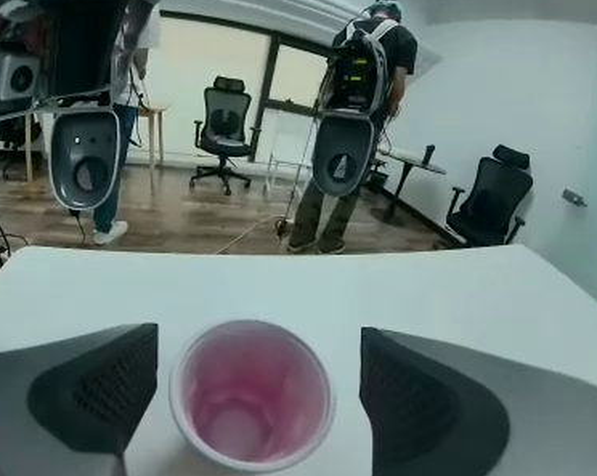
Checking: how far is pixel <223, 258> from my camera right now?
~0.32 m
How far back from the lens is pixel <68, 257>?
~0.23 m
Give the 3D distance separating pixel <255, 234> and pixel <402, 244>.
~1.46 m
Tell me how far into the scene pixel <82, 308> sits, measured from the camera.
~0.19 m
